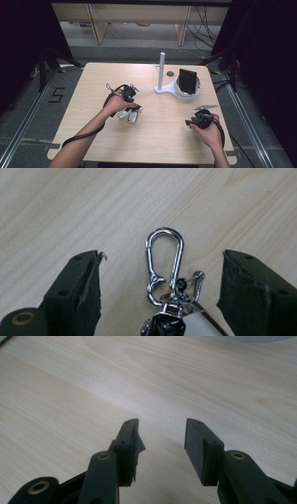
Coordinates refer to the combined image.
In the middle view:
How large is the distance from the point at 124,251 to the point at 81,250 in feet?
0.083

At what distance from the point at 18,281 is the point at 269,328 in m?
0.130

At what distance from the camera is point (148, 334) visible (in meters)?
0.124

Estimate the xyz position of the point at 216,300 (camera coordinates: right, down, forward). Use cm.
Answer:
(3.8, 2.8, 15.0)

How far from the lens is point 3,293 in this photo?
0.470 ft

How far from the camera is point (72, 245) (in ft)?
0.497

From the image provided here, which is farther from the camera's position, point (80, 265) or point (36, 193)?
point (36, 193)

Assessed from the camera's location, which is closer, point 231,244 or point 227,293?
point 227,293

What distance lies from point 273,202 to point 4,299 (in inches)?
6.74

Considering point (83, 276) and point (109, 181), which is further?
point (109, 181)

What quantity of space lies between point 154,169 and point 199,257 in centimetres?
6.2

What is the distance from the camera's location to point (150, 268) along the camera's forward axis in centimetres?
14.8

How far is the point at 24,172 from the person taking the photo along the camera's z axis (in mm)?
159

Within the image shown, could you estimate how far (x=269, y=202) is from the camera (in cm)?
16.5

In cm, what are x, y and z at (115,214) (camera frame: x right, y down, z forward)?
(-2.0, -2.3, 15.7)

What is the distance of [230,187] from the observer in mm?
166

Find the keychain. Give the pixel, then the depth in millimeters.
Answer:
(168, 311), 125 millimeters

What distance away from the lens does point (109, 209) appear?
0.158 meters
